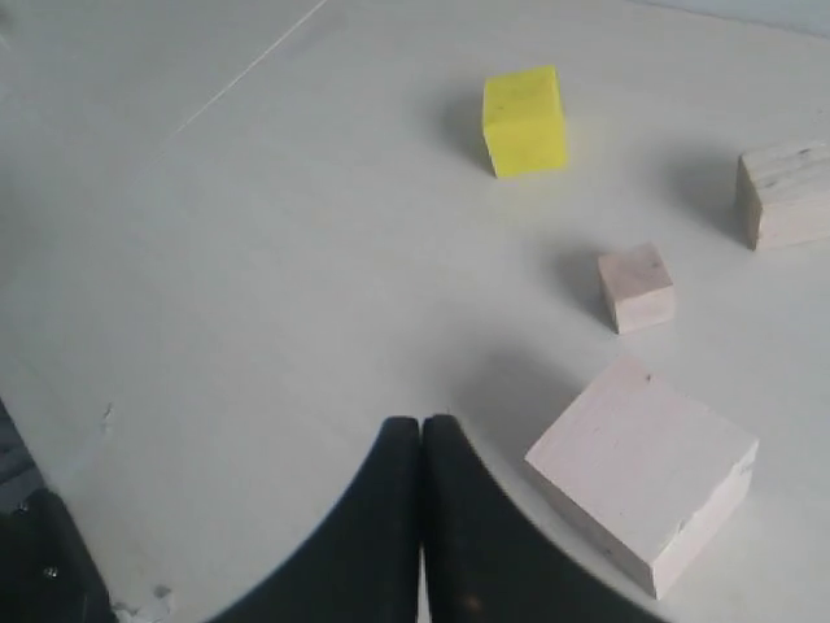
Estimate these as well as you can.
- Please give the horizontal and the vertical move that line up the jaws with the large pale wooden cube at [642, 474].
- Right: 11.2 cm, down: 12.2 cm
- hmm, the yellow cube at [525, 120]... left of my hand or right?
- Right
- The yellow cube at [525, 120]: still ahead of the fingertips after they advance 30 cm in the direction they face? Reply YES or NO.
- YES
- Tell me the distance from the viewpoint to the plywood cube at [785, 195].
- 41.3 cm
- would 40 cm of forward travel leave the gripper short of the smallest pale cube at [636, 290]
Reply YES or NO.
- NO
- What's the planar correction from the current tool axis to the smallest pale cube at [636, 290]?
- Right: 14.7 cm, down: 7.4 cm
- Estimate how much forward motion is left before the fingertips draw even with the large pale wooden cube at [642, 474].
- 16.0 cm
